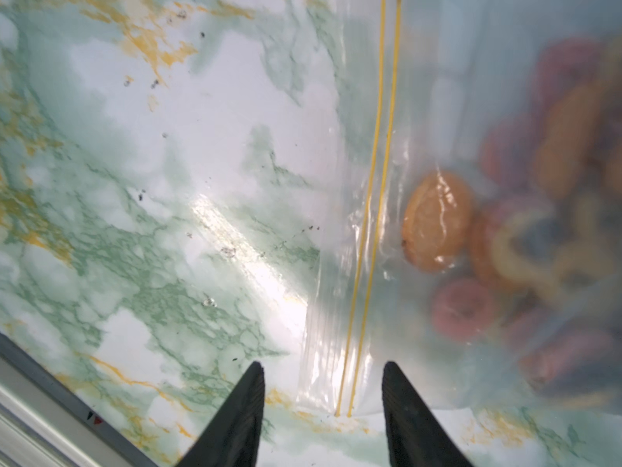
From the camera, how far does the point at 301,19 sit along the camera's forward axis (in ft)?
0.362

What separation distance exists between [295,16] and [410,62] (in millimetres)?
53

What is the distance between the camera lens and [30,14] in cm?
11.6

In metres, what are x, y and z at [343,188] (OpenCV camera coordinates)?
(0.016, -0.020, 0.125)

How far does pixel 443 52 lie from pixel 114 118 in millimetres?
152

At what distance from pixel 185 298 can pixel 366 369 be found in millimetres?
105

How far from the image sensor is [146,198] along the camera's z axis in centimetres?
13.0

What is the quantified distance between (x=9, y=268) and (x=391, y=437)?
202 mm

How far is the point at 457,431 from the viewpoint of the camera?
0.153 meters

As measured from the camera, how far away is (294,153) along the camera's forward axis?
122 mm

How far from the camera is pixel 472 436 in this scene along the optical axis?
0.503 ft

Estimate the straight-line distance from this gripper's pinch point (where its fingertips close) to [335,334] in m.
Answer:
0.047

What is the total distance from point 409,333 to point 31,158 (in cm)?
20.8

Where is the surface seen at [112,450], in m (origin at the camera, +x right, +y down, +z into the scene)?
(-0.124, 0.127, 0.168)

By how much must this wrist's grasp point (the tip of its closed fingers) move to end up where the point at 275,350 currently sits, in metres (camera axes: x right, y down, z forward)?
(-0.022, 0.011, 0.049)

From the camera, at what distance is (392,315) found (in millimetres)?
138

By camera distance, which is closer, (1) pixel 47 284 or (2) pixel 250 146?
(2) pixel 250 146

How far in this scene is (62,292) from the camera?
0.145 metres

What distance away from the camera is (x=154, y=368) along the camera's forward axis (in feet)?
0.498

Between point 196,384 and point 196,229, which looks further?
point 196,384

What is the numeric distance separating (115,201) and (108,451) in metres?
0.150

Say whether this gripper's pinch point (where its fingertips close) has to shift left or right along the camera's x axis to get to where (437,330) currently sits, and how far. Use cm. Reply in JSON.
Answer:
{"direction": "right", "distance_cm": 6.5}

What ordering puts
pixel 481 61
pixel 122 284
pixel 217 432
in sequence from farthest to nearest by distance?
pixel 122 284, pixel 481 61, pixel 217 432

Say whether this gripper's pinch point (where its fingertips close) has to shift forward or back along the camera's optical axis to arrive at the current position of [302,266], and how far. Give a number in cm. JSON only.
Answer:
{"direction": "forward", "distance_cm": 3.8}

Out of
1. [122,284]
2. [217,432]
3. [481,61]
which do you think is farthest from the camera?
[122,284]

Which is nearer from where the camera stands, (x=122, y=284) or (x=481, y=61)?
(x=481, y=61)

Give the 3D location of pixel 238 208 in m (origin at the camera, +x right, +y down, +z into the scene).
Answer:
(-0.035, -0.012, 0.129)
